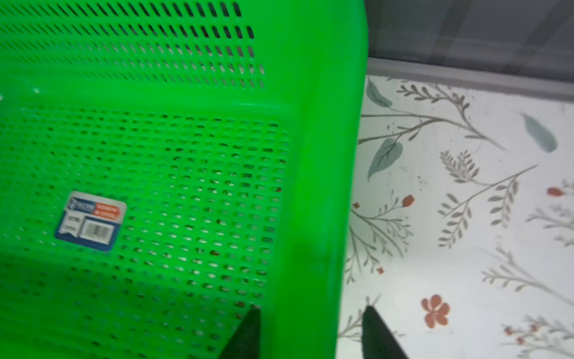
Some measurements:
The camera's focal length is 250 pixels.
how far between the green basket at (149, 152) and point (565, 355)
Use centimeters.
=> 29.5 centimetres
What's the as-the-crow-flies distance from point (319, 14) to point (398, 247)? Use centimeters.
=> 12.9 centimetres
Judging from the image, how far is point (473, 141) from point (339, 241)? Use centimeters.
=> 14.6 centimetres
